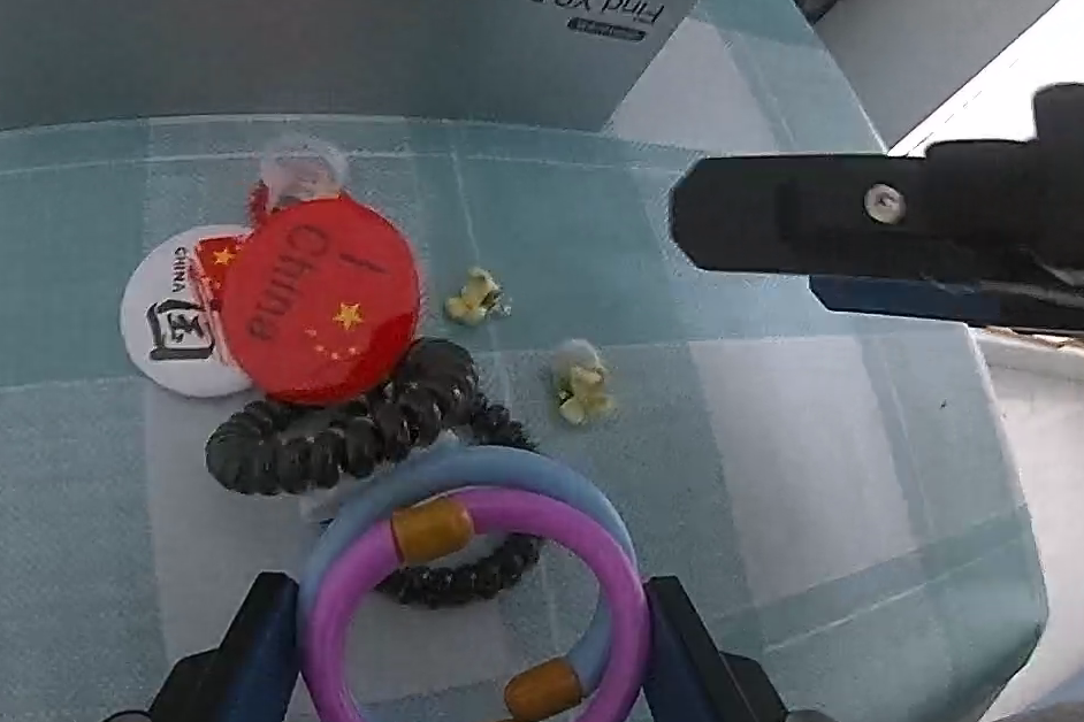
Operator: How wide is the red round badge at 320,300 from the gripper's point of view in cm? Digits only.
Robot: 4.1
Operator: How far are the red round badge at 320,300 and the white round badge at 174,327 from each other in cm? Digits only.
Robot: 3.5
Operator: If I'm looking through this camera, how far away is the open grey phone box in cm? Digits only.
Robot: 14.4
Operator: Tell me which of the teal checked tablecloth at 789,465 and the red round badge at 320,300 is more distant from the lens.
Robot: teal checked tablecloth
